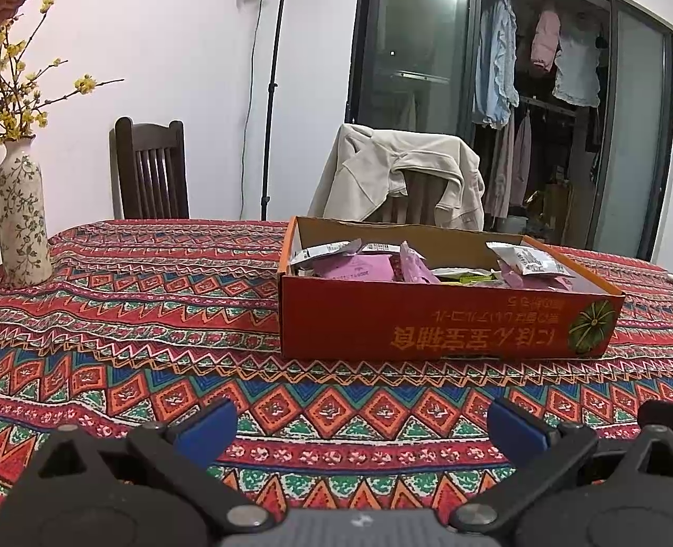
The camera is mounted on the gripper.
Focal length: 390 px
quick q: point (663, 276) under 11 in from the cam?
no
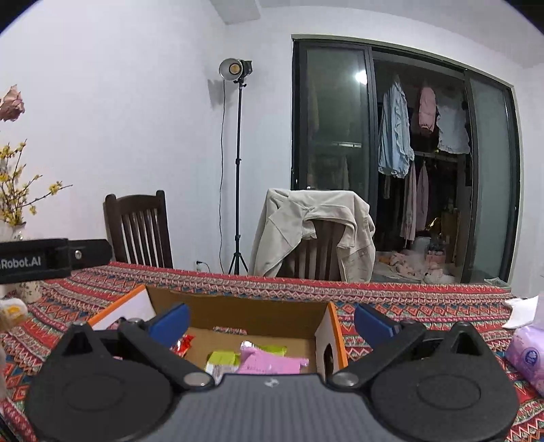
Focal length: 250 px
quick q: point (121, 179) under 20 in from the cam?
no
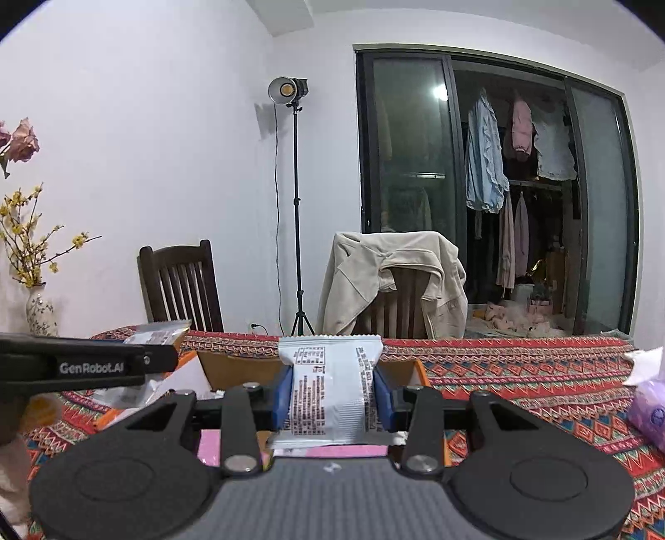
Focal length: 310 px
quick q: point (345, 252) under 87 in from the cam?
yes
